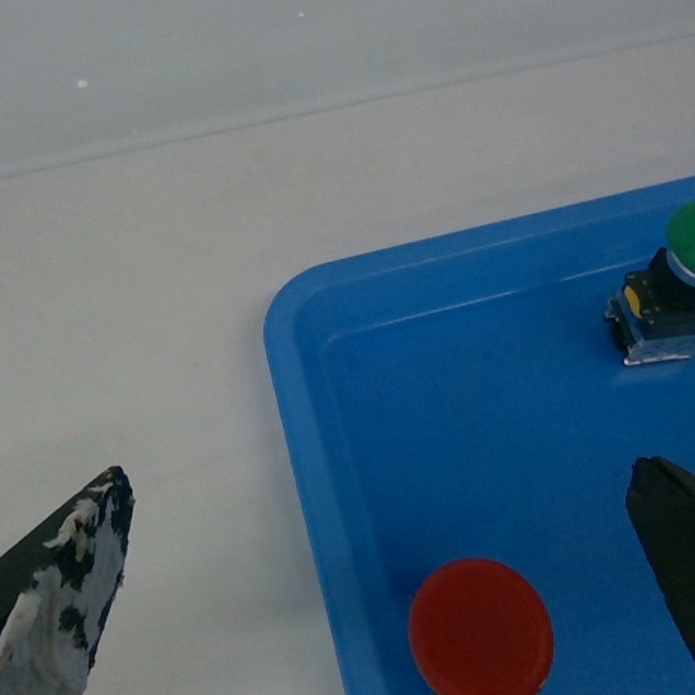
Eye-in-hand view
- Cam view up-or-down from the gripper axis for the red button: Down.
- L/R of the red button w.r.t. gripper: Right.
- axial distance tip to the red button: 27 mm.
